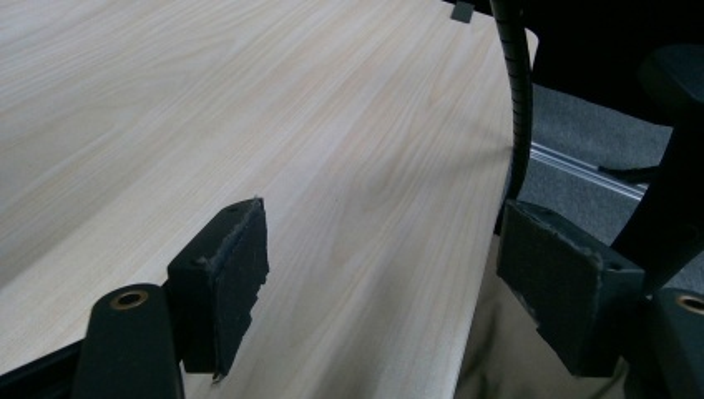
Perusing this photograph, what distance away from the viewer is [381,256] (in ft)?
0.603

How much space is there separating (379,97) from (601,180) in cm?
120.7

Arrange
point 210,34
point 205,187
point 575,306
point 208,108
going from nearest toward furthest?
point 575,306
point 205,187
point 208,108
point 210,34

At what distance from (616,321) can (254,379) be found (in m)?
0.125

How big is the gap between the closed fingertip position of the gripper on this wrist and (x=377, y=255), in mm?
74

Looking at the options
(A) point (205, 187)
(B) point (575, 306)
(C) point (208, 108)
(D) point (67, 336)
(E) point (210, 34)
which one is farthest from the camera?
(E) point (210, 34)

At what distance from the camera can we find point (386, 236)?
0.630 ft

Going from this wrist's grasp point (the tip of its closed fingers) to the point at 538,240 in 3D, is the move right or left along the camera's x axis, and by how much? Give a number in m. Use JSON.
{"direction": "right", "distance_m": 0.034}

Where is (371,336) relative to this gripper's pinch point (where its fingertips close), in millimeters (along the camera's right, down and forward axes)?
(-1, 53, 45)

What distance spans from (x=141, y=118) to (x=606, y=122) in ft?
5.376

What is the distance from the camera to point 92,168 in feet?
0.643

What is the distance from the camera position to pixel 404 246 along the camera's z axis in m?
0.189

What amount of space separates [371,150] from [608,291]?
0.177 meters

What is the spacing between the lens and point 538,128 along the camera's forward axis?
4.309ft

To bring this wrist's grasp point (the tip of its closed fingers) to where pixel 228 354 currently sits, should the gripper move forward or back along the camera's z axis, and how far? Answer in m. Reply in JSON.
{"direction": "back", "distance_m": 0.039}

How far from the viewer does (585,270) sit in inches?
2.73

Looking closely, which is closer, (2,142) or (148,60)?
(2,142)

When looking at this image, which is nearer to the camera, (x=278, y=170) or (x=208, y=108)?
(x=278, y=170)

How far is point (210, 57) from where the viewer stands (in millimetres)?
276

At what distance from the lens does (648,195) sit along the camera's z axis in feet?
1.095

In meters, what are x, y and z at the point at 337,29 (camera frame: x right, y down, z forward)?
(-0.013, -0.156, 0.328)

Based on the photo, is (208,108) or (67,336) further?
(208,108)

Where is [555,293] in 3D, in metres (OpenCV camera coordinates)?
(0.044, 0.020, 0.078)

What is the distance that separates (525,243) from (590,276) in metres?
0.021

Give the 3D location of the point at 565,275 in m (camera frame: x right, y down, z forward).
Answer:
(0.045, 0.016, 0.075)

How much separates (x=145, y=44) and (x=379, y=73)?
0.183m

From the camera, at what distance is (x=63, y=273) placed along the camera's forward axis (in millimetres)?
159
